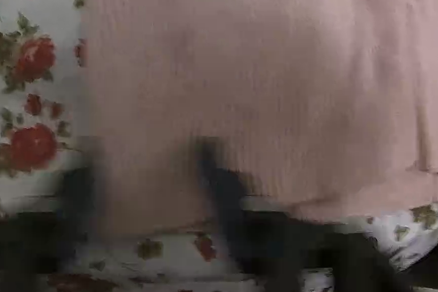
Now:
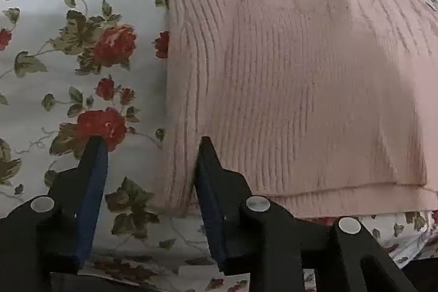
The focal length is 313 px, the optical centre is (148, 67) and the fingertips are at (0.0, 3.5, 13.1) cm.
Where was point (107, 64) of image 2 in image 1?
[29, 80]
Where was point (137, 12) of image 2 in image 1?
[54, 20]
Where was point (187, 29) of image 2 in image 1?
[103, 33]
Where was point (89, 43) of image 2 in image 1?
[9, 61]
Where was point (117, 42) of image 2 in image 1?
[36, 56]
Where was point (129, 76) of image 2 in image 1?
[54, 89]
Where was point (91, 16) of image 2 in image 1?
[8, 33]
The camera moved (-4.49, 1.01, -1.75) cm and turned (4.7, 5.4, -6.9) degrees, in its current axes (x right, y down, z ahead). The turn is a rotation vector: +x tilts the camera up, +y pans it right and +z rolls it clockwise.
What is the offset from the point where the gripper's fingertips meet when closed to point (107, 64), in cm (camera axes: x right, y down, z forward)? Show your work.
Same point in image 1: (29, 80)
Lens distortion: small
With the camera's turn undone = (29, 80) rotated by (-4.7, -5.4, 6.9) degrees = (-9, 90)
Parallax in x = -9 - 107 = -116 px
Pixels from centre = -9 - 148 = -157 px
Depth = (focal length * move right - pixels from centre * move ahead) / parallax = (313 * (-4.49) - (-157) * (-1.75)) / (-116) = (-1405.37 - 274.75) / (-116) = -1680.12 / (-116) = 14.5 cm
Right of the camera = (x - centre x) * depth / focal length = (107 - 148) * 14.5 / 313 = -1.9 cm
Down from the camera = (y - centre y) * depth / focal length = (64 - 67) * 14.5 / 313 = -0.1 cm
From the fingertips = (right, down, depth) - fingertips = (-1.9, -0.1, 14.5) - (0.0, 3.5, 13.1) = (-1.9, -3.6, 1.4) cm
Between the fingers? no
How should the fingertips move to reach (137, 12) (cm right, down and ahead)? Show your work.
Same point in image 1: (54, 20)
Lens distortion: small
With the camera's turn undone = (54, 20) rotated by (-4.7, -5.4, 6.9) degrees = (27, 32)
Parallax in x = 27 - 137 = -110 px
Pixels from centre = 27 - 148 = -121 px
Depth = (focal length * move right - pixels from centre * move ahead) / parallax = (313 * (-4.49) - (-121) * (-1.75)) / (-110) = (-1405.37 - 211.75) / (-110) = -1617.12 / (-110) = 14.7 cm
Right of the camera = (x - centre x) * depth / focal length = (137 - 148) * 14.7 / 313 = -0.5 cm
Down from the camera = (y - centre y) * depth / focal length = (12 - 67) * 14.7 / 313 = -2.6 cm
From the fingertips = (right, down, depth) - fingertips = (-0.5, -2.6, 14.7) - (0.0, 3.5, 13.1) = (-0.5, -6.1, 1.6) cm
Between the fingers? no
